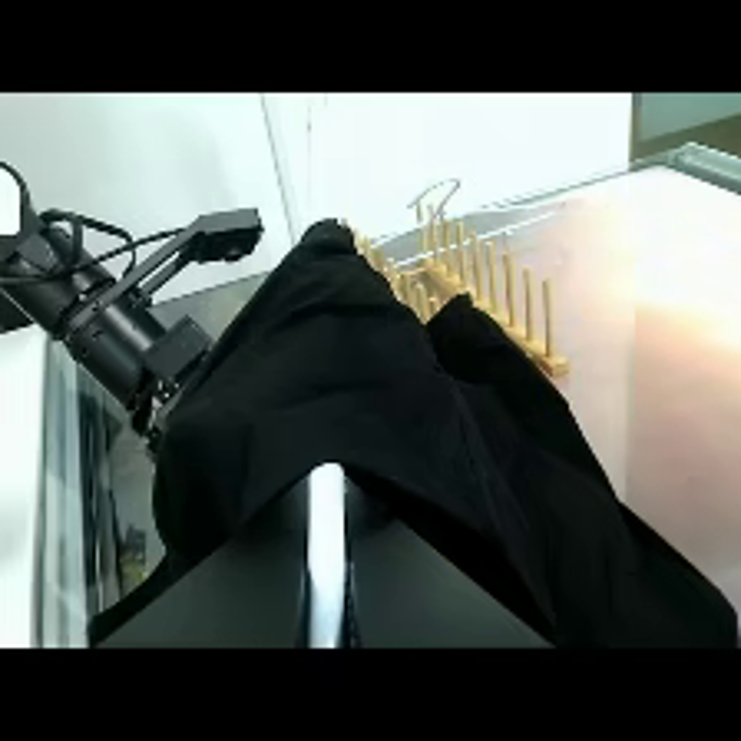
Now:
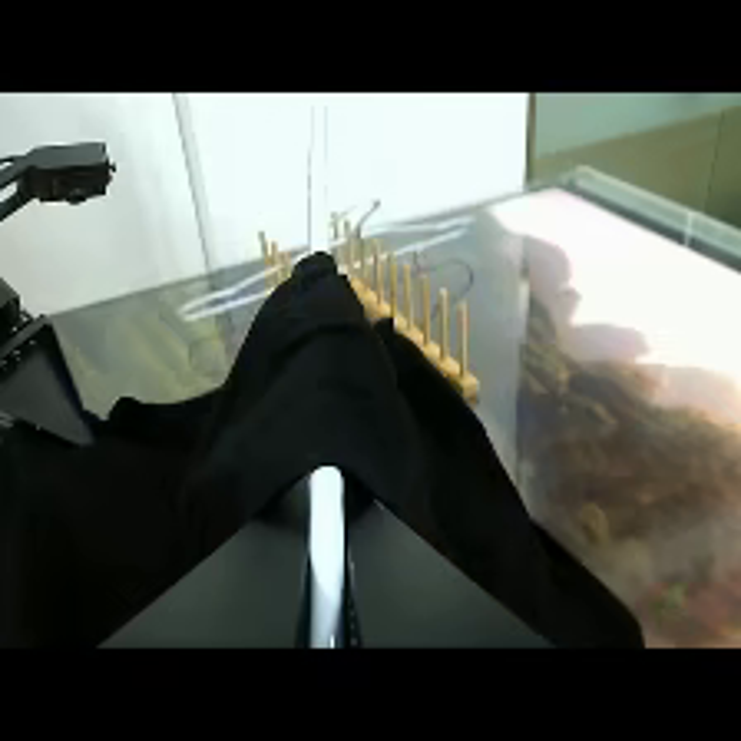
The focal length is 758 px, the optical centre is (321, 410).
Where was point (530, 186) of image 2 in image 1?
[632, 166]
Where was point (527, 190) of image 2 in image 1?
[629, 169]
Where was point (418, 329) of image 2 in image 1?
[504, 310]
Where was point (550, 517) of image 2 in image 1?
[647, 500]
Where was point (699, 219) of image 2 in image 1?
out of view
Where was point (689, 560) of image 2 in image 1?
out of view
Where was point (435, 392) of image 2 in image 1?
[519, 368]
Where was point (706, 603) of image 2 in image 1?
out of view
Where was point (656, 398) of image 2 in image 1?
out of view
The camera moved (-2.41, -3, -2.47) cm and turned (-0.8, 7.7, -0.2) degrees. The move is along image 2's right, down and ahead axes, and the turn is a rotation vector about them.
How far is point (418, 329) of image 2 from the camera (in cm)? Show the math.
Same point in image 1: (504, 310)
Lens distortion: small
Without the rotation = (504, 310) rotated by (0.8, -7.7, 0.2) degrees = (400, 302)
Shift in y = 302 - 329 = -27 px
Pixels from centre = 302 - 410 = -108 px
Depth = (focal length * move down - pixels from centre * move ahead) / shift = (758 * (-3) - (-108) * (-2.47)) / (-27) = (-2274 - 266.76) / (-27) = -2540.76 / (-27) = 94.1 cm
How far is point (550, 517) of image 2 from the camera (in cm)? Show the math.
Same point in image 1: (647, 500)
Lens distortion: small
Without the rotation = (647, 500) rotated by (0.8, -7.7, 0.2) degrees = (532, 486)
Shift in y = 486 - 517 = -31 px
Pixels from centre = 486 - 410 = 76 px
Depth = (focal length * move down - pixels from centre * move ahead) / shift = (758 * (-3) - 76 * (-2.47)) / (-31) = (-2274 - (-187.72)) / (-31) = -2086.28 / (-31) = 67.3 cm
